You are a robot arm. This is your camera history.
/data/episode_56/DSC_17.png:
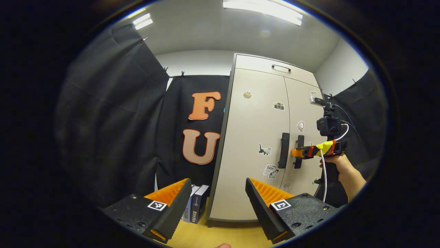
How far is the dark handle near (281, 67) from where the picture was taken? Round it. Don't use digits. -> Forty-six centimetres
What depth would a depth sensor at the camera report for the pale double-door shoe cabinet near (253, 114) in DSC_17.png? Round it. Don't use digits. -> Forty centimetres
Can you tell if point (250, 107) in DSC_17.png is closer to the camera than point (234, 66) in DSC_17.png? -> Yes
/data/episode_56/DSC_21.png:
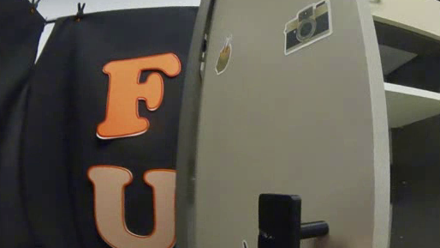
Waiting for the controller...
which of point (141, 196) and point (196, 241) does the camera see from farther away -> Point (141, 196)
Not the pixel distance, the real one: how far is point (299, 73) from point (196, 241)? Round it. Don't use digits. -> Twenty-five centimetres
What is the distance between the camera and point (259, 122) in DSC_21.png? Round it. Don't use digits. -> Twenty centimetres
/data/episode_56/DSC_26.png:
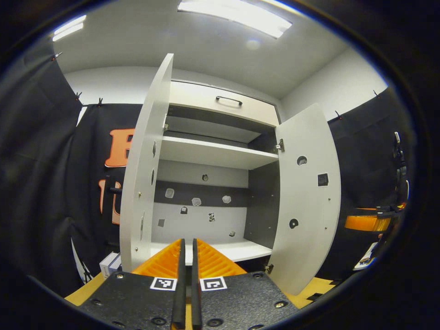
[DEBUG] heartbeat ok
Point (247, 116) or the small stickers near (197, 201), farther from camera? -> The small stickers near (197, 201)
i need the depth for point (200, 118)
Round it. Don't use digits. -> Fifty-five centimetres
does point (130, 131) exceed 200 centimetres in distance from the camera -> No
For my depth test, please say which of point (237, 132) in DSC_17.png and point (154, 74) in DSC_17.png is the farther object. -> Point (154, 74) in DSC_17.png
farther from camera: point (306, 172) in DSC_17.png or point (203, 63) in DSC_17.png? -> Point (203, 63) in DSC_17.png
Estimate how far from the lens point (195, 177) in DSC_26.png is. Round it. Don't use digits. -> Seventy-two centimetres
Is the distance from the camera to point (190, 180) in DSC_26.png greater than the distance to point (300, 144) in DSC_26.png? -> Yes
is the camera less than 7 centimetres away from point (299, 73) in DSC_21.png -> No
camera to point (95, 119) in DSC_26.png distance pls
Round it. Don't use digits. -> Seventy-two centimetres
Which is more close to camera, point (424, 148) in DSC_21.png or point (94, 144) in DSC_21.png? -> Point (424, 148) in DSC_21.png
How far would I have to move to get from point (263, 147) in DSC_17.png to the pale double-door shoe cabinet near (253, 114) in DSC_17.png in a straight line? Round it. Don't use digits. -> Fifteen centimetres
